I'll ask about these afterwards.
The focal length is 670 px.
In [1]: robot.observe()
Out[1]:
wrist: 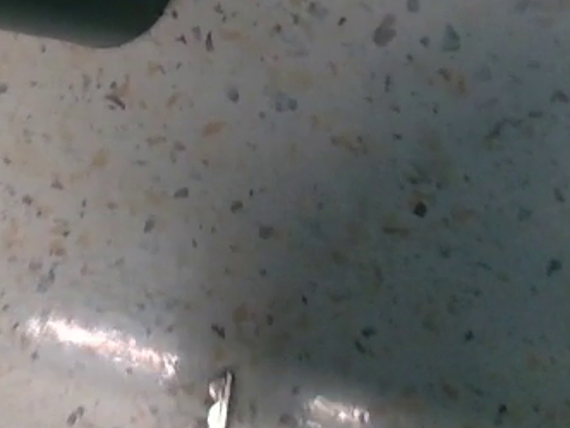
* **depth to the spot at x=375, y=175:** 11cm
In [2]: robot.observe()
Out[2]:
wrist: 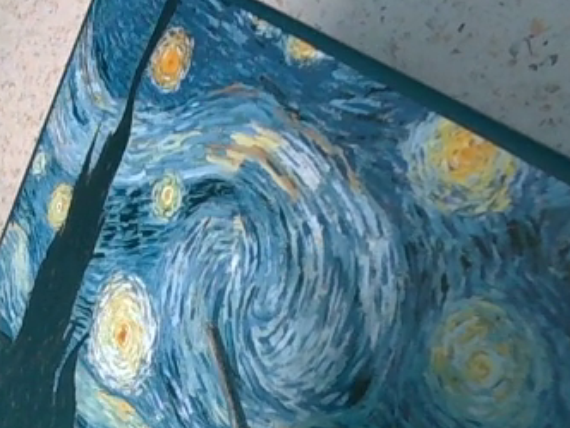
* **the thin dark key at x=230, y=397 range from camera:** 12cm
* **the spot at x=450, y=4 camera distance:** 18cm
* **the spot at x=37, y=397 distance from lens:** 15cm
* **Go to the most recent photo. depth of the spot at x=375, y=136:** 10cm
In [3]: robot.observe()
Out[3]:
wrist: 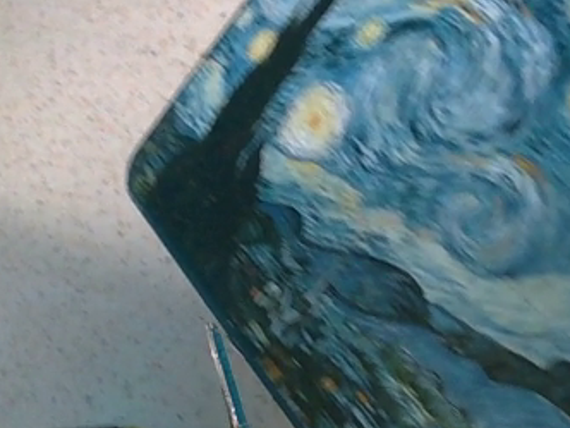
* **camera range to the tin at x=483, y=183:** 16cm
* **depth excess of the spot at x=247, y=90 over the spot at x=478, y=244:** 6cm
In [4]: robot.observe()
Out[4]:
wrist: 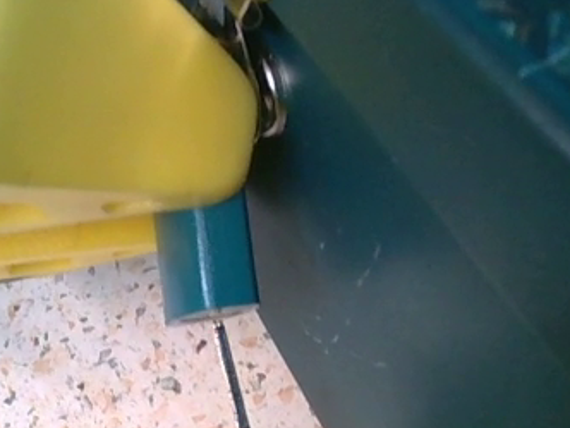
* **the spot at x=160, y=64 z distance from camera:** 8cm
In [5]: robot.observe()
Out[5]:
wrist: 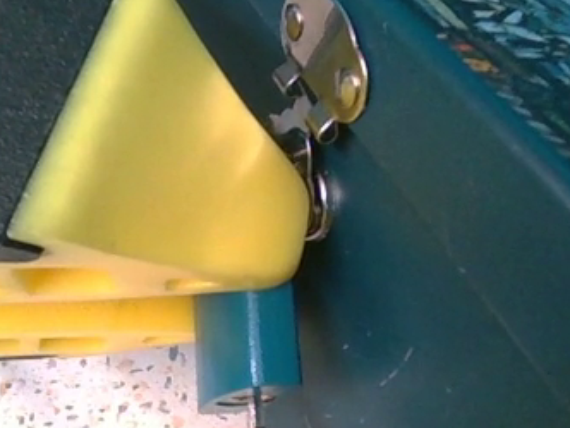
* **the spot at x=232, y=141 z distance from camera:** 8cm
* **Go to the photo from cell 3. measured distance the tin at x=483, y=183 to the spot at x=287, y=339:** 6cm
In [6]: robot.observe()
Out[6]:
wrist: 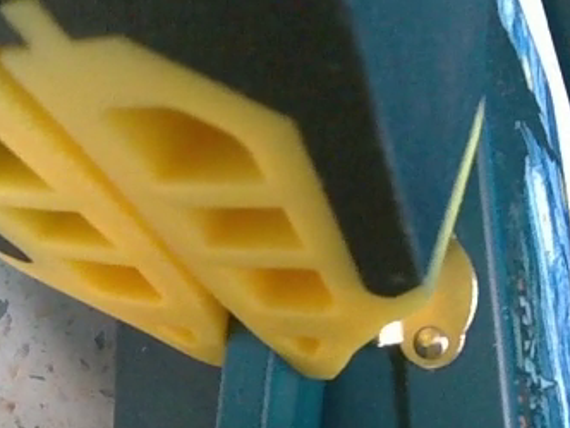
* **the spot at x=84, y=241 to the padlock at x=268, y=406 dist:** 3cm
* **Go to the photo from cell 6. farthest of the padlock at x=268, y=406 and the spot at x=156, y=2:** The padlock at x=268, y=406
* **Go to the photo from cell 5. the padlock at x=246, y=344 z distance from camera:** 9cm
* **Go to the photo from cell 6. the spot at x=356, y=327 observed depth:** 7cm
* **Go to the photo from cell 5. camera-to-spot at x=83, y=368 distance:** 20cm
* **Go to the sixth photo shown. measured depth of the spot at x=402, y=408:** 10cm
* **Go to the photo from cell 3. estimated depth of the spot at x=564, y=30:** 16cm
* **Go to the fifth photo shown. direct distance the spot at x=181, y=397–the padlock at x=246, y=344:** 11cm
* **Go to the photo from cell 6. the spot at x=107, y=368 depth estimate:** 16cm
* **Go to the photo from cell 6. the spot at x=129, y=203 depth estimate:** 6cm
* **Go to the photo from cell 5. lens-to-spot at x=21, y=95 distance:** 7cm
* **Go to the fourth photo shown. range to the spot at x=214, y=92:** 8cm
